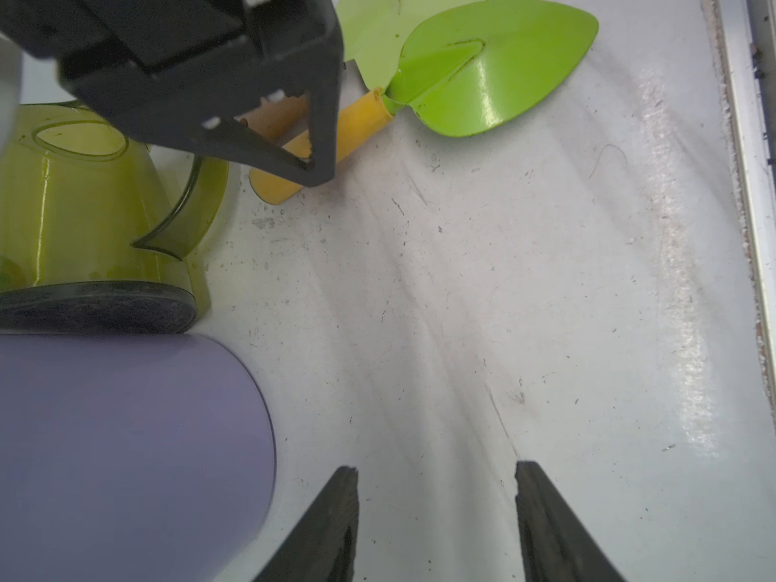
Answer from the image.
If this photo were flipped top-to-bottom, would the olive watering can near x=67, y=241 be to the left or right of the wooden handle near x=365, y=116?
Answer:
Left
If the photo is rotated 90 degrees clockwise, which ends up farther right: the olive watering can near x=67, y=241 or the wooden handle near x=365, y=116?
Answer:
The wooden handle
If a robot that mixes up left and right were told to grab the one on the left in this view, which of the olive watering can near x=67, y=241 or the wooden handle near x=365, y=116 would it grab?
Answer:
The wooden handle
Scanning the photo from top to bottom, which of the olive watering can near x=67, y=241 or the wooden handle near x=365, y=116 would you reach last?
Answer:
The olive watering can
